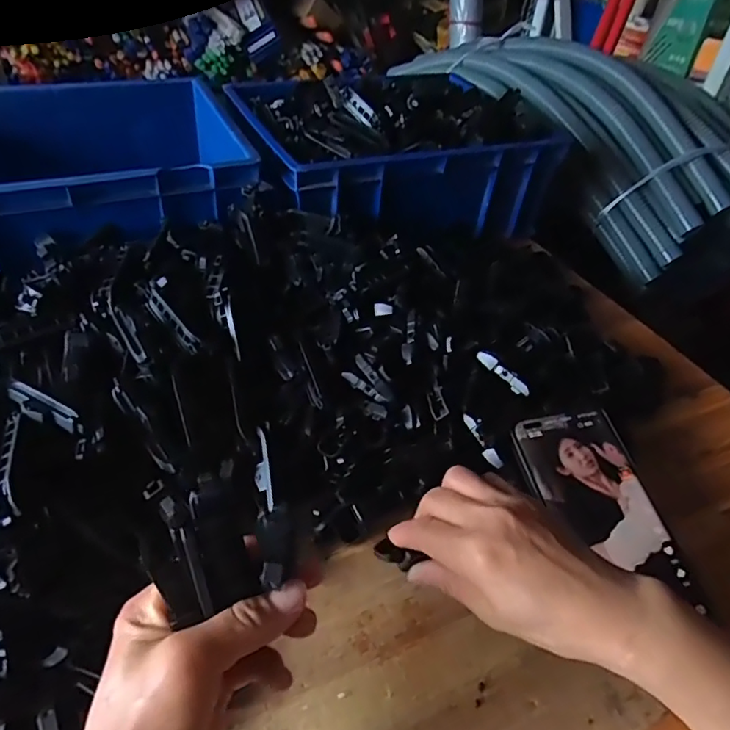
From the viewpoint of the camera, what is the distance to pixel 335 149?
56.1 centimetres

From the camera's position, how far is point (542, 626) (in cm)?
26.2

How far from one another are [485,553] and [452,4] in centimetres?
194.2

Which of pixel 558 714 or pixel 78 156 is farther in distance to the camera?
pixel 78 156

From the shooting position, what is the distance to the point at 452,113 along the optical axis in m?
0.632

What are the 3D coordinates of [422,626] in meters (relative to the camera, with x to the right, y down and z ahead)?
(0.035, 0.159, 0.330)

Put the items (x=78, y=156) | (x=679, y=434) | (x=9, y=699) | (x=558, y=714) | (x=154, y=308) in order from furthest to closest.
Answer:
(x=78, y=156), (x=679, y=434), (x=154, y=308), (x=558, y=714), (x=9, y=699)

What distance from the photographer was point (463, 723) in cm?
29.4

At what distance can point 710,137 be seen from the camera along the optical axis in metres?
0.771

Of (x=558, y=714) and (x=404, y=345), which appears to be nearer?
(x=558, y=714)

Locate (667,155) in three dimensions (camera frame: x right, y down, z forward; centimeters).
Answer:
(41.6, -28.8, 74.3)

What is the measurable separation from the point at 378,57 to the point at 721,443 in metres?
1.777

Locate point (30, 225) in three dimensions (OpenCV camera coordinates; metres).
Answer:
(-0.286, -0.119, 0.462)

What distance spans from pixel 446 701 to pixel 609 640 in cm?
10.1

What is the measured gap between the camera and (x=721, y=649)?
25.5 centimetres

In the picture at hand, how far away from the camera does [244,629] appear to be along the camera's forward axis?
0.219m

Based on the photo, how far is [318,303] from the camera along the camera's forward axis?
454 mm

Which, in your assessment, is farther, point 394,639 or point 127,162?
point 127,162

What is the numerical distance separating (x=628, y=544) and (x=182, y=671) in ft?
0.920

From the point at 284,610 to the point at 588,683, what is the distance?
7.78 inches

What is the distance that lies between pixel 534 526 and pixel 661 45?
3.419 ft

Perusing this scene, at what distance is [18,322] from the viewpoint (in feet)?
1.302

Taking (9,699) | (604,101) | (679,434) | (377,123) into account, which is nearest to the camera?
(9,699)
